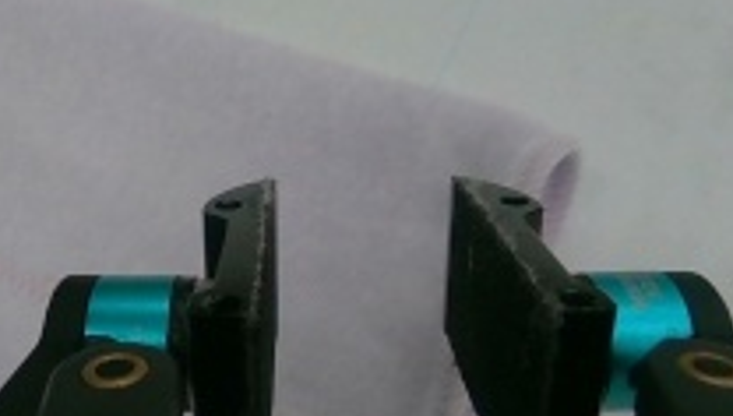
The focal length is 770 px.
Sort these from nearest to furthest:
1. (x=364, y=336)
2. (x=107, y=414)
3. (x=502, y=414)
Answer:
1. (x=107, y=414)
2. (x=502, y=414)
3. (x=364, y=336)

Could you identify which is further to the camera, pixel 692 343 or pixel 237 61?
pixel 237 61

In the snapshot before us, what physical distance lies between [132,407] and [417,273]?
4.17 inches

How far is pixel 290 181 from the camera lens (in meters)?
0.18

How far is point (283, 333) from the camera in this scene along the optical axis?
160 mm

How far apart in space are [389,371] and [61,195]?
9.1 centimetres

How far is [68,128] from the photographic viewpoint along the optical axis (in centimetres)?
19.1

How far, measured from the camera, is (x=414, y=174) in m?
0.18

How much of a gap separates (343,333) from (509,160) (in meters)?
0.05

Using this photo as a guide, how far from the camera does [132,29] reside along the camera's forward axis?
205 millimetres

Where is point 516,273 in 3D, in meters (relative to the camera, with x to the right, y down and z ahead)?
(0.016, 0.007, 0.083)

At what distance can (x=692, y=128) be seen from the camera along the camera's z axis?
177mm

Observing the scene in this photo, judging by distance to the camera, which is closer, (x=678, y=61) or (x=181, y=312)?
(x=181, y=312)

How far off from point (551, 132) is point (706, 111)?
34 millimetres

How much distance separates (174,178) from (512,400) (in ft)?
0.39

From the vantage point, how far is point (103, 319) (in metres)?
0.08

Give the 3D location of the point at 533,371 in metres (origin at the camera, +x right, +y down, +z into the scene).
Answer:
(0.016, 0.016, 0.076)

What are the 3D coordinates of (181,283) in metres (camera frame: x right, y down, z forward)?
(-0.021, 0.008, 0.083)

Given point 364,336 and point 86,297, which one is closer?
point 86,297

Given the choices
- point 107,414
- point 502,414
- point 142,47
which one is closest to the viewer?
point 107,414

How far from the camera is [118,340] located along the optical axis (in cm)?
7.7

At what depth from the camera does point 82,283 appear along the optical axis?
0.08 metres
